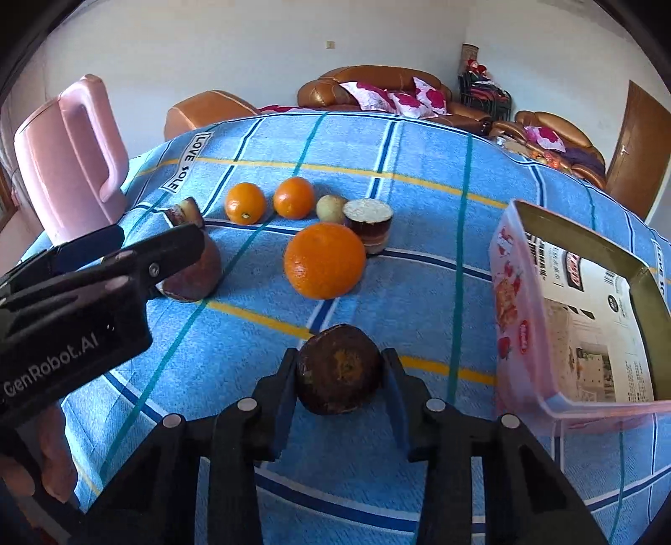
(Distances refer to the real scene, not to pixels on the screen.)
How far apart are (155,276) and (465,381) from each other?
15.0 cm

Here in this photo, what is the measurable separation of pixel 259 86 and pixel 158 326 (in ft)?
7.684

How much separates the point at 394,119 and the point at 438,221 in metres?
0.125

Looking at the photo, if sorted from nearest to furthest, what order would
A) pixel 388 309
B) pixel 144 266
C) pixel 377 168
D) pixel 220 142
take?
pixel 144 266, pixel 388 309, pixel 377 168, pixel 220 142

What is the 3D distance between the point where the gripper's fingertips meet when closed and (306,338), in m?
0.022

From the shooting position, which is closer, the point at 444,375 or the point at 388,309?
the point at 444,375

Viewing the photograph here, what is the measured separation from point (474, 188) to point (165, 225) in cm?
29.1

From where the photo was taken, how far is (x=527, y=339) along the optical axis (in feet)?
0.309

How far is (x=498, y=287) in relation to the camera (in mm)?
146

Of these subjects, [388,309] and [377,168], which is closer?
[388,309]

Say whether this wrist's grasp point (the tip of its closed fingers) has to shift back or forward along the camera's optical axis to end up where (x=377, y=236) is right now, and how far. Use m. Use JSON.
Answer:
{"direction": "forward", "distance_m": 0.034}

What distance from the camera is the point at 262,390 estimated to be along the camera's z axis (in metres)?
0.085

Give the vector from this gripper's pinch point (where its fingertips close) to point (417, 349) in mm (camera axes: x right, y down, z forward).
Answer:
(40, -5, 0)

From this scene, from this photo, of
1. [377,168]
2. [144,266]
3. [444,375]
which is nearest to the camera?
[144,266]

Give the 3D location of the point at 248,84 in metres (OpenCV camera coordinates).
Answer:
(-0.741, -1.689, 1.543)

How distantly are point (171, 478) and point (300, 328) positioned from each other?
104 millimetres

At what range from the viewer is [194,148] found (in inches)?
10.03

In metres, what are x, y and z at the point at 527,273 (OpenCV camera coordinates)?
(0.098, -0.008, 0.107)

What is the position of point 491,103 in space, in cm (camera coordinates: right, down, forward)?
(198.8, -240.5, 225.4)

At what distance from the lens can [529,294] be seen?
0.335 ft

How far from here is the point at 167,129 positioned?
3.499 ft

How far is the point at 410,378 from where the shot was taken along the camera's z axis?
0.091 m

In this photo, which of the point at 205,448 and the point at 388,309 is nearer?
the point at 205,448

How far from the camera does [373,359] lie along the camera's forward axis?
109 millimetres

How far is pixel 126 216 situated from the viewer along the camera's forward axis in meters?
0.232

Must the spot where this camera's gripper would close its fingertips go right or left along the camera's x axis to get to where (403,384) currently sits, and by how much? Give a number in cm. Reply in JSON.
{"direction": "right", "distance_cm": 2.3}

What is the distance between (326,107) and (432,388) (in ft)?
7.349
